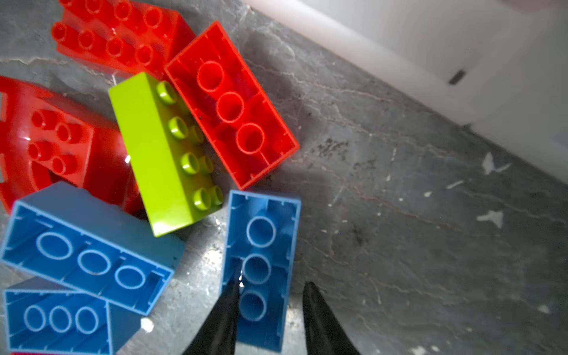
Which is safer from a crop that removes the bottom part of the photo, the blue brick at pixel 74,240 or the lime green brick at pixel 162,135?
The lime green brick
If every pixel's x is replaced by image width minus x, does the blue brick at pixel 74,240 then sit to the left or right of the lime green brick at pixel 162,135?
Right
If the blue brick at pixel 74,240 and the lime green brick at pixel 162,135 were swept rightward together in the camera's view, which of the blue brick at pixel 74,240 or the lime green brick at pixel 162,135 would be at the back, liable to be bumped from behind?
The blue brick
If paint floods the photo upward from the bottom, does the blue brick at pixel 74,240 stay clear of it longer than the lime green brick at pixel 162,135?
No
